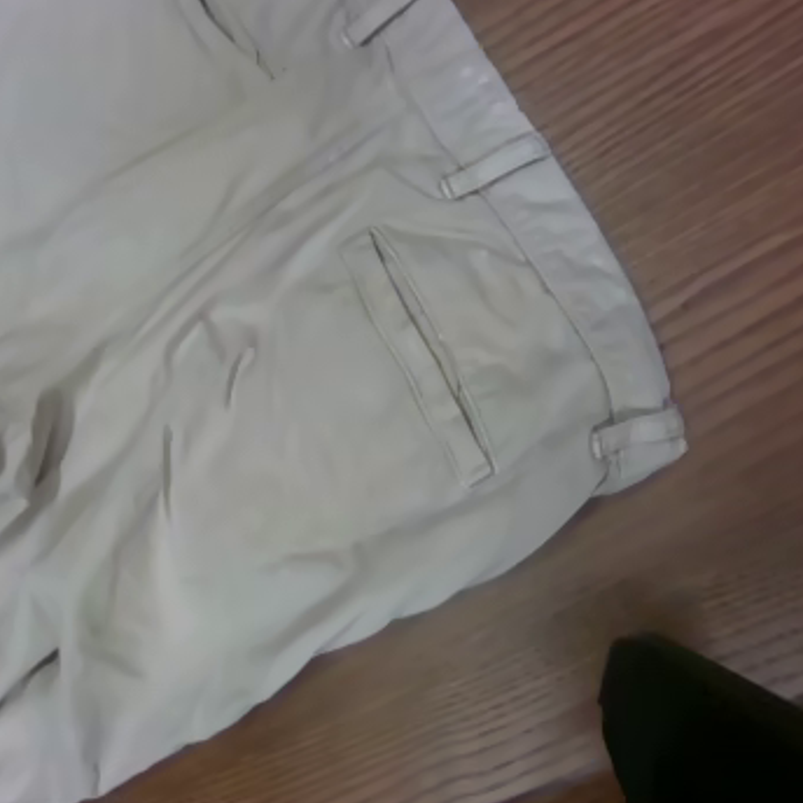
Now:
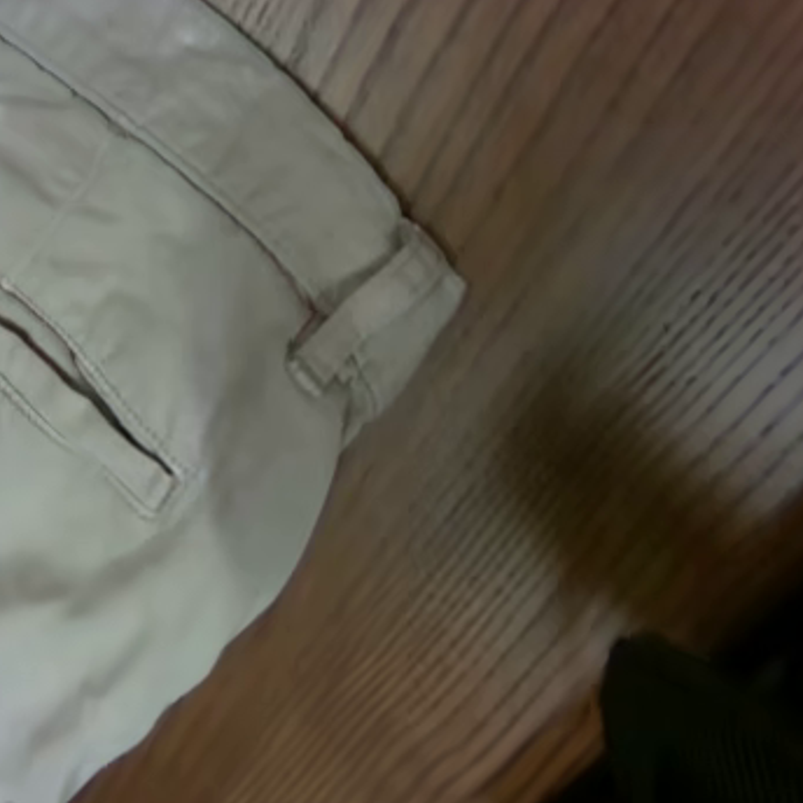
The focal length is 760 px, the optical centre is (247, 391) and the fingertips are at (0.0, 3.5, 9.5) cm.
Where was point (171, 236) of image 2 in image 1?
[549, 349]
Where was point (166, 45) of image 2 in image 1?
[585, 260]
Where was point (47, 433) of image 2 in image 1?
[426, 419]
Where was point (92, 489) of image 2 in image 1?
[435, 460]
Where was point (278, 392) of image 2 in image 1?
[579, 446]
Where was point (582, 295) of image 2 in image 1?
[698, 528]
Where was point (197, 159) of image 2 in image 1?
[582, 318]
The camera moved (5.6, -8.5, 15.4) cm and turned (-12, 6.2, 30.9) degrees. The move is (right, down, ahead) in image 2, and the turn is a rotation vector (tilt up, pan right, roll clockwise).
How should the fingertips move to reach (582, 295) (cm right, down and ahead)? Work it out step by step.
In image 1: (698, 528)
Lens distortion: small
Without the rotation = (698, 528) rotated by (12, -6.2, -30.9) degrees = (567, 153)
Parallax in y = 153 - 295 = -142 px
Pixels from centre = 153 - 391 = -238 px
Depth = (focal length * move down - pixels from centre * move ahead) / parallax = (760 * (-8.5) - (-238) * 15.4) / (-142) = (-6460 - (-3665.2)) / (-142) = -2794.8 / (-142) = 19.7 cm
Right of the camera = (x - centre x) * depth / focal length = (582 - 247) * 19.7 / 760 = 8.7 cm
Down from the camera = (y - centre y) * depth / focal length = (295 - 391) * 19.7 / 760 = -2.5 cm
From the fingertips = (right, down, depth) - fingertips = (8.7, -2.5, 19.7) - (0.0, 3.5, 9.5) = (8.7, -6.0, 10.2) cm
If I closed now, would that point be between the fingertips? no
